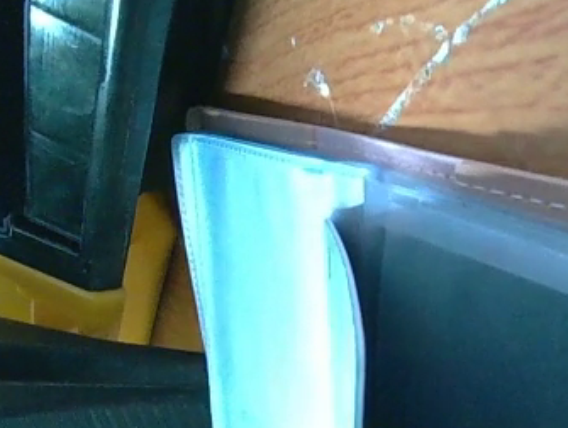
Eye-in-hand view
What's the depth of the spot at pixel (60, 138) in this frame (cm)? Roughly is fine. The depth is 15 centimeters.
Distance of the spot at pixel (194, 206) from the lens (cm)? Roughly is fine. 16 centimeters.
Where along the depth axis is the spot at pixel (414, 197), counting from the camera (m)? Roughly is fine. 0.09 meters or so.
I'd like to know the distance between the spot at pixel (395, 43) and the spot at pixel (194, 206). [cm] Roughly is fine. Looks like 7 centimeters.
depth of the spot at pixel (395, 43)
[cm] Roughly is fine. It's 10 centimeters away.
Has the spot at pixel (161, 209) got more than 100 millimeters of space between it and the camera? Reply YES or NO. YES
